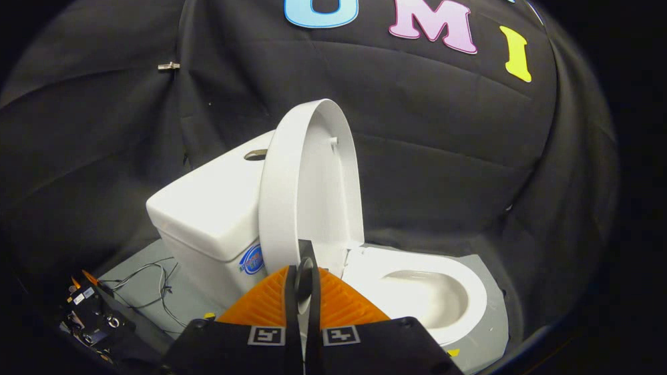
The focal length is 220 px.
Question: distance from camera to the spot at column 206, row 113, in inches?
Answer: 34.0 inches or so.

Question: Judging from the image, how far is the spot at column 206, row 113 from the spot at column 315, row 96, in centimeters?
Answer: Looks like 55.0 centimeters.

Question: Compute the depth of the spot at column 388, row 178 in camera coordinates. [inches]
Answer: Around 34.7 inches.

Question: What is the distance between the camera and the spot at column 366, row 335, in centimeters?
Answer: It's roughly 6.6 centimeters from the lens.

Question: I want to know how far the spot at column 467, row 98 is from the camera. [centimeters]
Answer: Maybe 64.6 centimeters.

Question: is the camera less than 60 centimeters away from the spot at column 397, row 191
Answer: no

